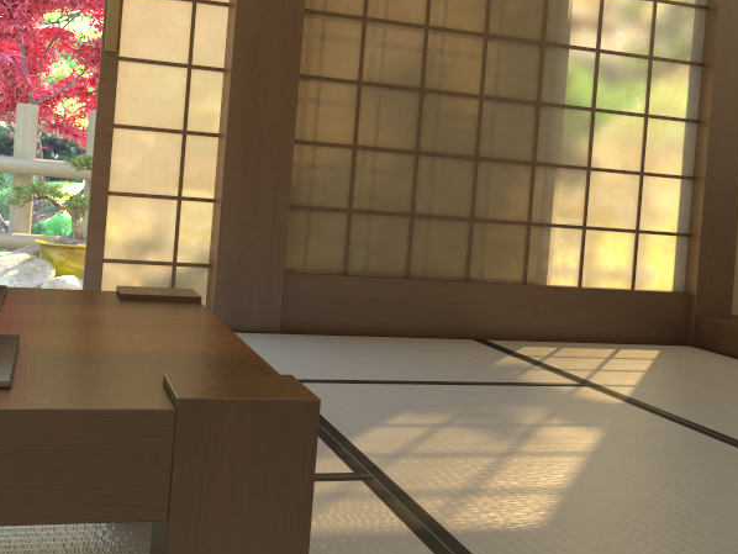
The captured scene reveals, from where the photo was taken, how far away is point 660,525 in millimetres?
1926

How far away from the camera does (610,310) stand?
4.57 m

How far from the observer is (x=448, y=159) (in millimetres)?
4369

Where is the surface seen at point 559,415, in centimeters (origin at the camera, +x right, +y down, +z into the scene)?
(50, 36, 288)

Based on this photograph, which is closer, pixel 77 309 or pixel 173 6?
pixel 77 309

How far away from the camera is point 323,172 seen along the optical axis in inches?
167

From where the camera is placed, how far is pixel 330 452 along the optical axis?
2.32 meters

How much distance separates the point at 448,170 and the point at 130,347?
10.3 feet

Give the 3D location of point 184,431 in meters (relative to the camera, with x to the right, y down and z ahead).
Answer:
(-0.16, 0.14, 1.00)

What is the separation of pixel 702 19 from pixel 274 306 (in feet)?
7.35

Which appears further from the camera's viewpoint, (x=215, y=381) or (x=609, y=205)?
(x=609, y=205)

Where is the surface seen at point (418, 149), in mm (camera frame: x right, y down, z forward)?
(198, -505, 4325)

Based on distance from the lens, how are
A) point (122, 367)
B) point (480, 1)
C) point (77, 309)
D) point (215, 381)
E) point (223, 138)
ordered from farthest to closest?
point (480, 1) > point (223, 138) > point (77, 309) > point (122, 367) > point (215, 381)

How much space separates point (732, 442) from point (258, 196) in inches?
80.7

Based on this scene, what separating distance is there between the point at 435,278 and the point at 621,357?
2.65ft

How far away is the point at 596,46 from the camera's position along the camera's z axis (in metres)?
4.50

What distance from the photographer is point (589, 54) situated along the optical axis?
4.49m

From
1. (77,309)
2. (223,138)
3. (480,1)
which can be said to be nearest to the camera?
(77,309)

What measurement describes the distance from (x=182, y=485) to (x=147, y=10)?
3.38 m

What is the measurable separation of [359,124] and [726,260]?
5.65 ft

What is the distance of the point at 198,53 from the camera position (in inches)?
164

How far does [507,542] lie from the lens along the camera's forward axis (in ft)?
5.86

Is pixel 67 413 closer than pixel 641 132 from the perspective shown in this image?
Yes
